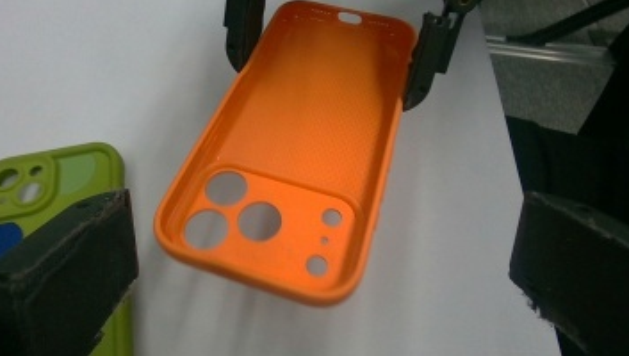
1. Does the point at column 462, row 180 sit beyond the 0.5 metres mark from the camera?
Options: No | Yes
No
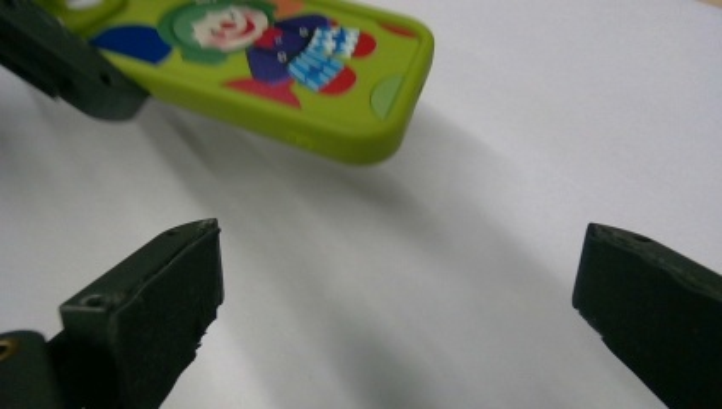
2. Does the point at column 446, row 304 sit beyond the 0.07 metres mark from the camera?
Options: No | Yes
Yes
